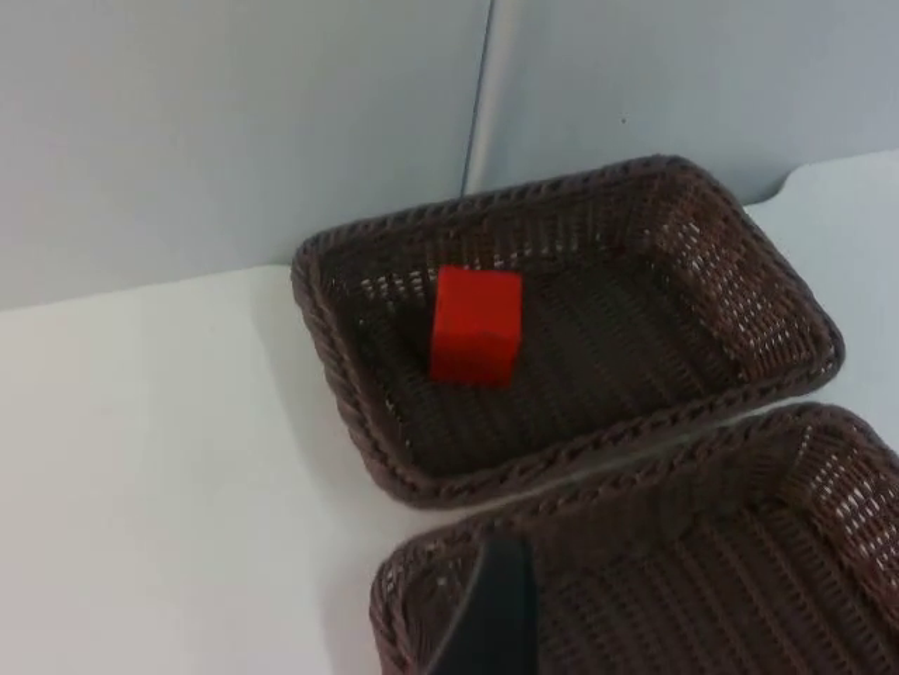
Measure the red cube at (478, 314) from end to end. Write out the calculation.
Real span ≈ 6.6 cm
Edges: (472, 382), (483, 272)
Span in the image = √((483 - 472)² + (382 - 272)²) = 111 px
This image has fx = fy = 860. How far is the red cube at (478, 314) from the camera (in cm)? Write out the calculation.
Depth = focal length × real span / span in the image = 860 × 6.6 / 111 = 51.1 cm
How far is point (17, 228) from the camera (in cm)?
48.7
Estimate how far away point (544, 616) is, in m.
0.448
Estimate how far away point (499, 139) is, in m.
0.557
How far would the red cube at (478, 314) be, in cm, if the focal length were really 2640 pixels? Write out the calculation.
Depth = focal length × real span / span in the image = 2640 × 6.6 / 111 = 157.0 cm
